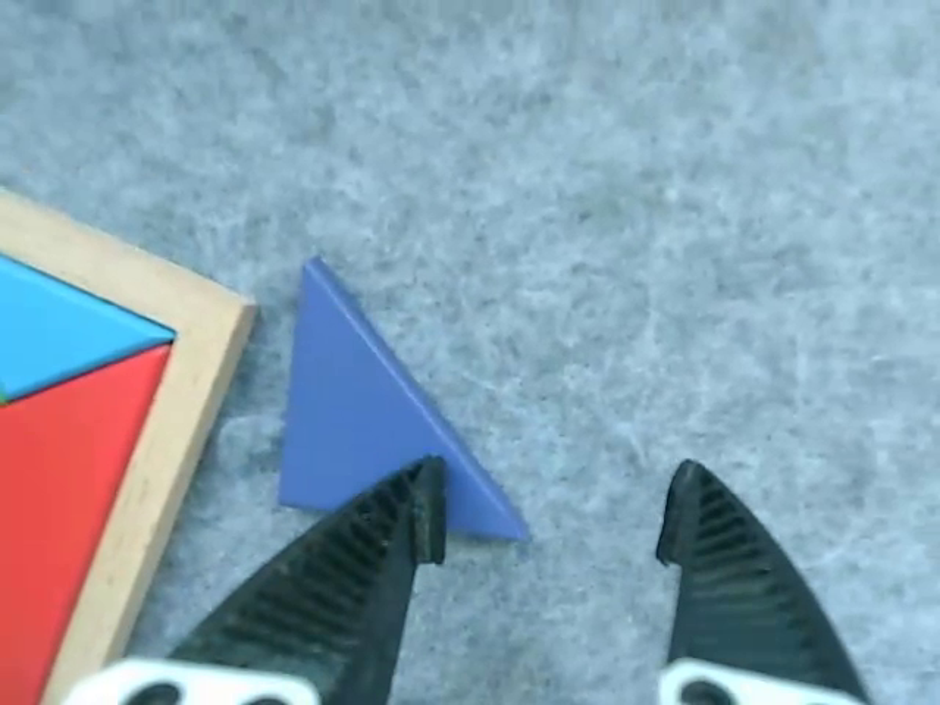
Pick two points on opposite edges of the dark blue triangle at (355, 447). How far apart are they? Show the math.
Physical span: about 3.6 cm
Edge pixels: (282, 504), (425, 394)
Span in pixels = sqrt((425 - 282)^2 + (504 - 394)^2) = 180 px
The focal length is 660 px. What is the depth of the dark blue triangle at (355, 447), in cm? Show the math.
Distance from the camera = focal length * physical span / span in pixels = 660 * 3.6 / 180 = 13.2 cm
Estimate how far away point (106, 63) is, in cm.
12.5
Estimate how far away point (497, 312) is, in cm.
12.8
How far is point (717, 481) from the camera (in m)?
0.113
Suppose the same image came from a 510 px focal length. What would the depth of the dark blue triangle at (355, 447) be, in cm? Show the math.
Distance from the camera = focal length * physical span / span in pixels = 510 * 3.6 / 180 = 10.2 cm
